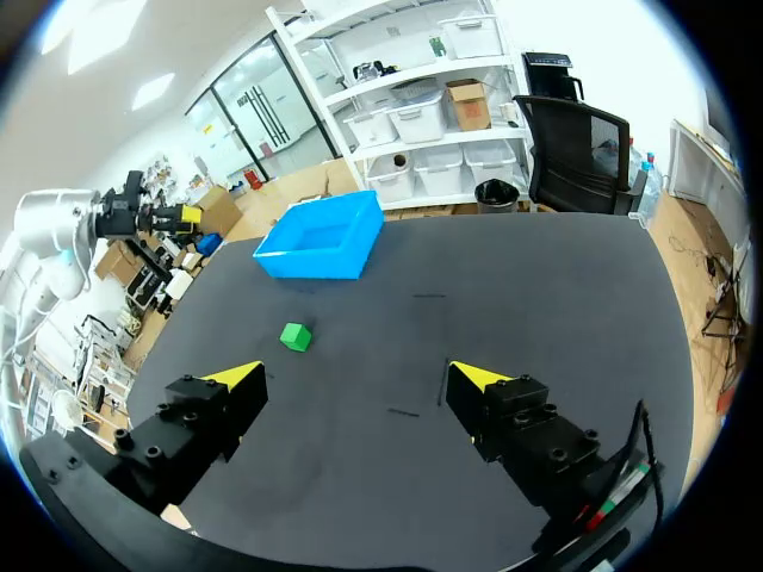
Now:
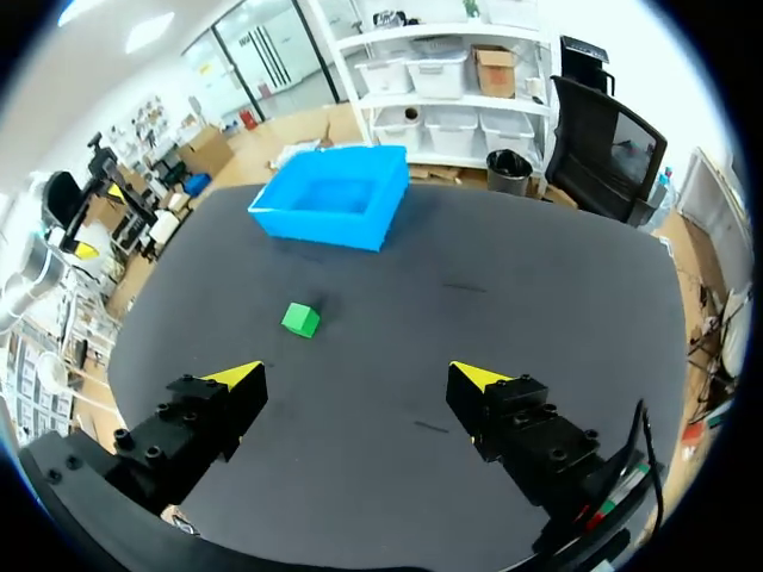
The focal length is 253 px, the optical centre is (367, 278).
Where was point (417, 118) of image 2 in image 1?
[406, 164]
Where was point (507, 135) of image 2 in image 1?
[490, 165]
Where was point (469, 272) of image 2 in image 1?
[434, 282]
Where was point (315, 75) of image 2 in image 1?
[311, 132]
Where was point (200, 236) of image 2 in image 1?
[214, 282]
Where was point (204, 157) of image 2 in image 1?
[214, 217]
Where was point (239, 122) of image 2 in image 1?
[244, 182]
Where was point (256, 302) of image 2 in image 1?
[261, 329]
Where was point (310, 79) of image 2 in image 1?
[307, 136]
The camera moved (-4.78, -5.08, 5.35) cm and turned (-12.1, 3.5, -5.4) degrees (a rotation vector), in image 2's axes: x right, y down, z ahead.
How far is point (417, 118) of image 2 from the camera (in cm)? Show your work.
Match in image 1: (406, 164)
Lens distortion: too large to triangulate
Depth by eye ≈ 118.9 cm
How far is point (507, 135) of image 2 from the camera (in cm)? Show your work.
Match in image 1: (490, 165)
Lens distortion: too large to triangulate
Depth by eye ≈ 103.8 cm
